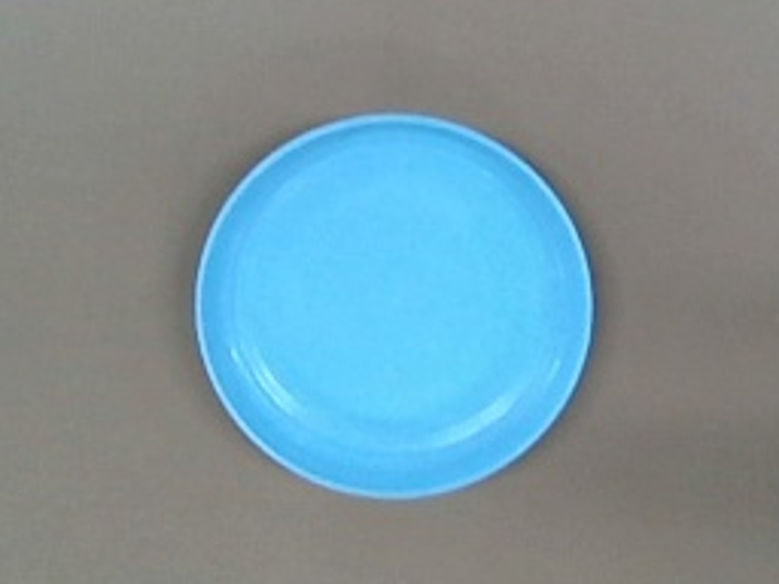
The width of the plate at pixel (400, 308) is 20.1 centimetres.
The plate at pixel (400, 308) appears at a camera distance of 60.7 centimetres.
